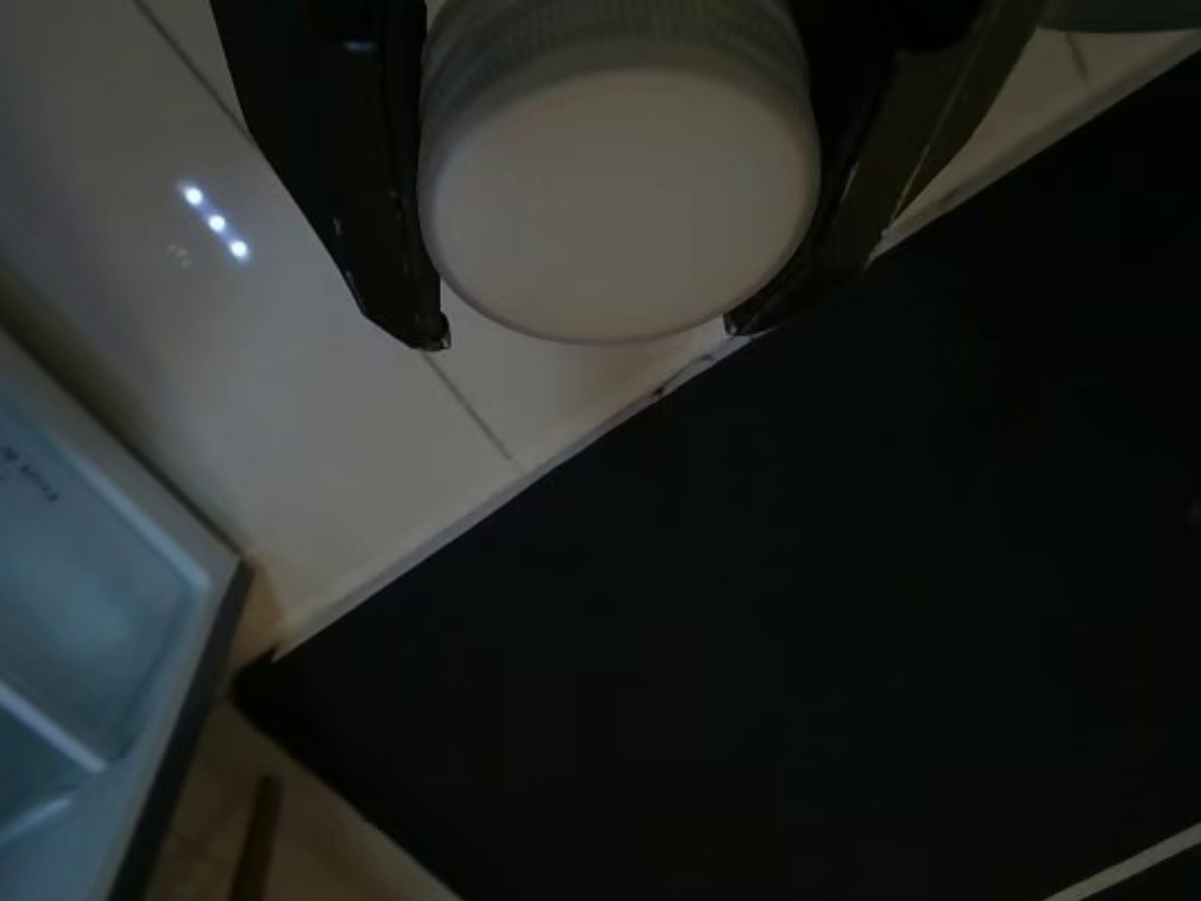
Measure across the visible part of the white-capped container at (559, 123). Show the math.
Actual span: about 3.0 cm
Edges: (423, 123), (812, 123)
Span in the image = 812 - 423 = 389 px
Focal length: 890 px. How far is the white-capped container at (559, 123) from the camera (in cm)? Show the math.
Distance = focal length * actual span / span in the image = 890 * 3.0 / 389 = 6.9 cm
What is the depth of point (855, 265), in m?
0.080
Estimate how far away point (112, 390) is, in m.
0.790
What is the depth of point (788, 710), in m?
0.899
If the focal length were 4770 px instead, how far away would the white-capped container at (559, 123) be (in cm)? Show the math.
Distance = focal length * actual span / span in the image = 4770 * 3.0 / 389 = 36.8 cm
